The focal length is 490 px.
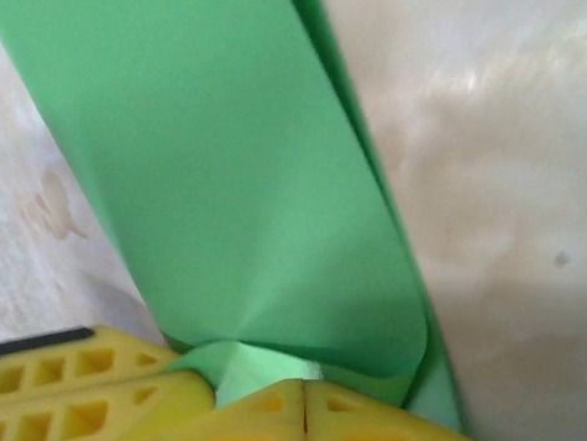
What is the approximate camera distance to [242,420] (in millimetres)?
74

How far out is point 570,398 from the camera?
0.201 feet

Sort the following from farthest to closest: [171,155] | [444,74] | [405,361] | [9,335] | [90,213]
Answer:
[9,335]
[90,213]
[171,155]
[405,361]
[444,74]

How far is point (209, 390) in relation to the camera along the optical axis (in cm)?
13.2

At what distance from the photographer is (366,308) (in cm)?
8.1

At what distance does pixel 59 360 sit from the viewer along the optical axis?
0.138 meters

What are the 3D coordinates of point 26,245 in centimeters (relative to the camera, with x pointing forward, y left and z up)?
(24.0, 13.2, -1.2)

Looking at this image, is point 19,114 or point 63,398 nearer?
point 63,398

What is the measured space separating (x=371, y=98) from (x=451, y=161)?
0.56 inches

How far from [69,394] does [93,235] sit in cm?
5.7

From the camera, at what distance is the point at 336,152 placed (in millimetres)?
73

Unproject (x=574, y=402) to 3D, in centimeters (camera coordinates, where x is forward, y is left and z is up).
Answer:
(6.1, -3.6, -2.3)

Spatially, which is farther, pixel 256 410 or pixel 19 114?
pixel 19 114

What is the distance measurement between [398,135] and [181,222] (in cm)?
6.4

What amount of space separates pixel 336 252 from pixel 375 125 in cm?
2.3

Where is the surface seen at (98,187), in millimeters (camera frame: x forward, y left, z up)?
(135, 54, 9)

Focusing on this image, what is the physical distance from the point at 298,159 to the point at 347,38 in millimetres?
21

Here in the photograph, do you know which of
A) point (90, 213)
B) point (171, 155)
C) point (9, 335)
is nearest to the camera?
point (171, 155)

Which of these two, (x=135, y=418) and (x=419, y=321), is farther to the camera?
(x=135, y=418)

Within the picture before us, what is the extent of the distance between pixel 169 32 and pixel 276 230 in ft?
0.134

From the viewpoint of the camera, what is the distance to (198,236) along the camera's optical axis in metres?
0.110

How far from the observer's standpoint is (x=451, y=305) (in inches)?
2.73

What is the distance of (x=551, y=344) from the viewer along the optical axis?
60mm
